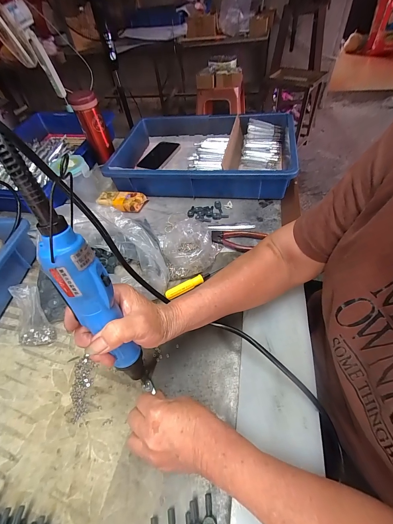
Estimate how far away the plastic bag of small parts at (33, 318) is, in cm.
37.9
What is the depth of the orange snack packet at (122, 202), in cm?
57.9
